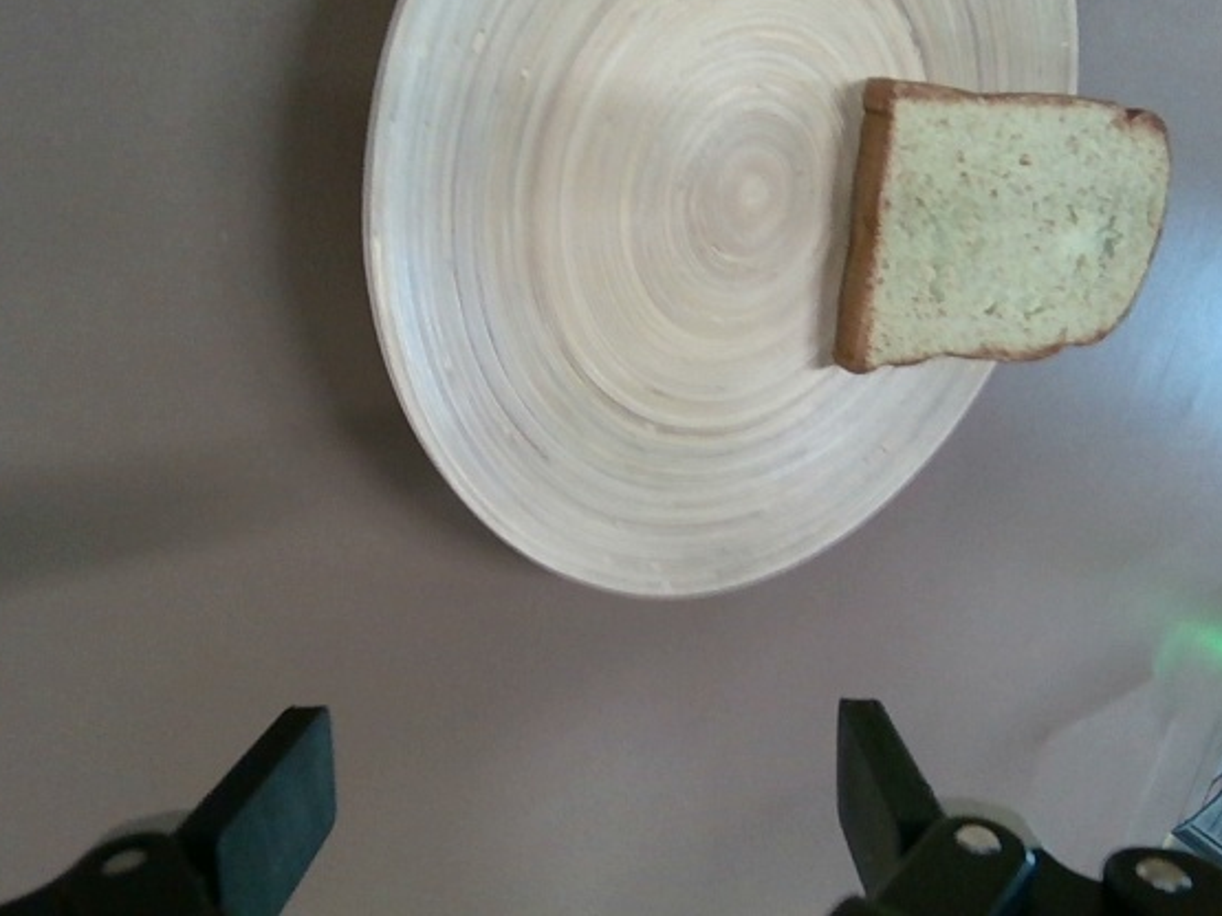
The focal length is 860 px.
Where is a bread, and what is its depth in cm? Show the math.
Location: (1011, 210)
Endpoints: (993, 357), (1017, 96)
Apparent size = √((1017 - 993)² + (357 - 96)²) = 262 px
Physical size ≈ 10.9 cm
Distance from the camera = focal length · physical size / apparent size = 860 · 10.9 / 262 = 35.8 cm
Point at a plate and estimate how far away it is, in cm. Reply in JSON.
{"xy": [633, 45], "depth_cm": 27.0}
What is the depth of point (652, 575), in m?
0.332
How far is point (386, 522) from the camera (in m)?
0.303
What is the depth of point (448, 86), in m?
0.229
